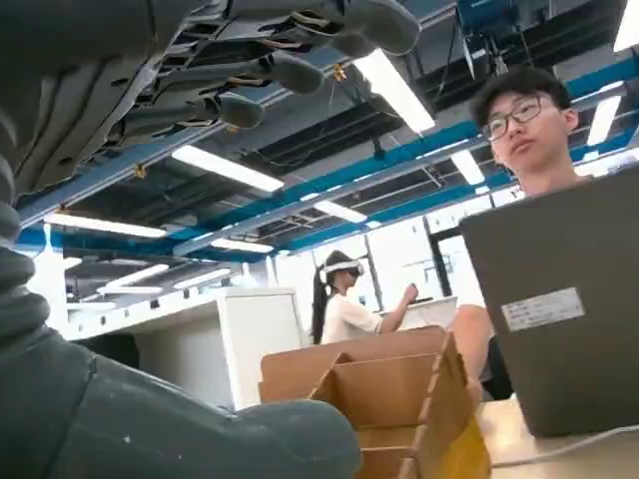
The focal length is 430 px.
- So how far away from us is the spot at (x=357, y=350) in this picture?
a. 7.6 inches
b. 14.1 inches
c. 26.1 inches
d. 48.4 inches
- b. 14.1 inches
- Depth reading at the spot at (x=95, y=342)?
a. 28.7 inches
b. 40.3 inches
- a. 28.7 inches
- Compute the norm of the vector from the spot at (x=400, y=378) to the spot at (x=402, y=348).
a. 1.1 inches
b. 1.9 inches
- a. 1.1 inches
- the depth at the spot at (x=402, y=348)?
a. 35.7 inches
b. 58.1 inches
c. 21.9 inches
d. 13.5 inches
- d. 13.5 inches
- Quick sanity check: the spot at (x=400, y=378) more than 6 inches out from the camera?
a. No
b. Yes
- b. Yes
- How far away from the viewer does the spot at (x=629, y=180) sit?
a. 13.7 inches
b. 27.2 inches
- a. 13.7 inches
